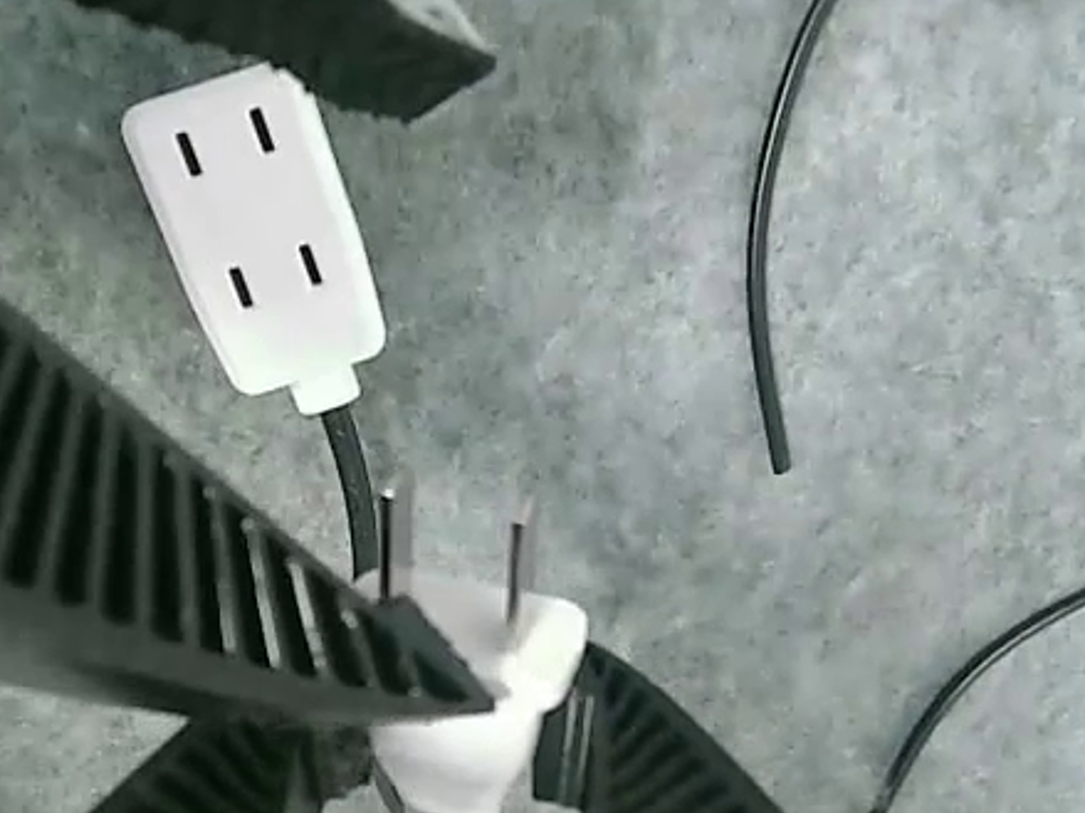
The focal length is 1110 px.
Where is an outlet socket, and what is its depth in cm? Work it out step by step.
Pixel: (250, 221)
Endpoints: (205, 84), (334, 407)
Size in pixels = √((334 − 205)² + (407 − 84)²) = 348 px
Actual size ≈ 5.6 cm
Distance from the camera = focal length × actual size ÷ size in pixels = 1110 × 5.6 ÷ 348 = 17.9 cm
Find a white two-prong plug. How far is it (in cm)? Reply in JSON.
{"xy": [493, 638], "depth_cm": 11.5}
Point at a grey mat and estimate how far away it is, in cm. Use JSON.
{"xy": [994, 216], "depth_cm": 22.2}
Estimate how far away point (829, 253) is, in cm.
21.8
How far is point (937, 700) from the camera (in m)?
0.257
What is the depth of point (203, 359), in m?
0.203
